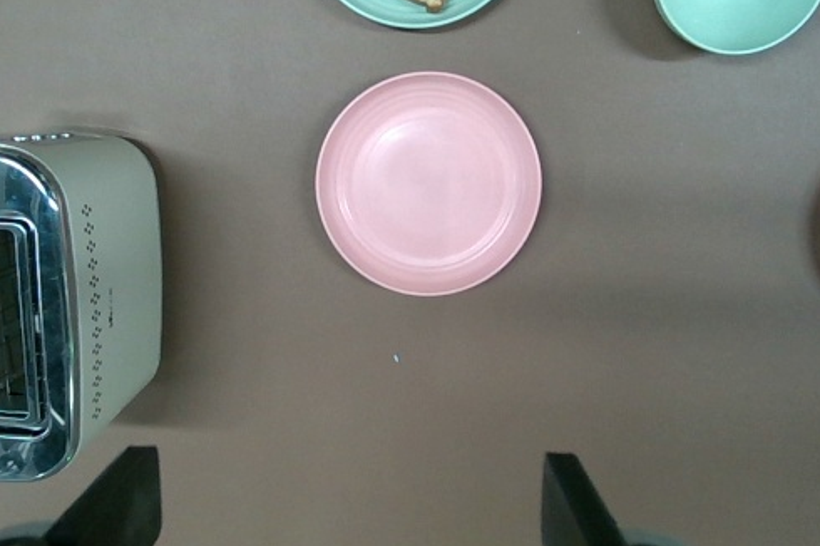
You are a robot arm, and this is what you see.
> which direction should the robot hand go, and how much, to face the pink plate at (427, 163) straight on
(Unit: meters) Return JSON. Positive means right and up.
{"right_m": 0.040, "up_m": 0.095}
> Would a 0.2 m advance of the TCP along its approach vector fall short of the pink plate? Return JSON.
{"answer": true}
